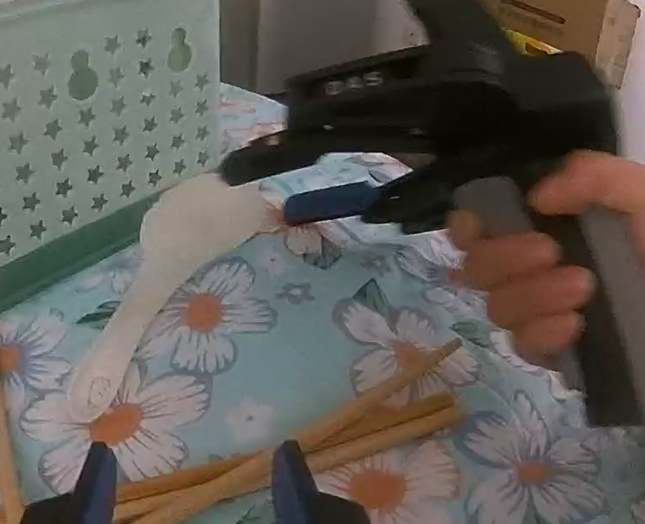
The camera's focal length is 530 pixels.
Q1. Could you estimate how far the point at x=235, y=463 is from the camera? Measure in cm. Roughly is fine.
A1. 17 cm

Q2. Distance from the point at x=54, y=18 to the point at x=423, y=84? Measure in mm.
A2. 152 mm

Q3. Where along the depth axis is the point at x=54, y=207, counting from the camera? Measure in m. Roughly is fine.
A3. 0.23 m

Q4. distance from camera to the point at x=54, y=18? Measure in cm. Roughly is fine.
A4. 19 cm

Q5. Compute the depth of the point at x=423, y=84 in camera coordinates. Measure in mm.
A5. 175 mm

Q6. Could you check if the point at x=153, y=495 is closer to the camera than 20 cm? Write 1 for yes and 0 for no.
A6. 1

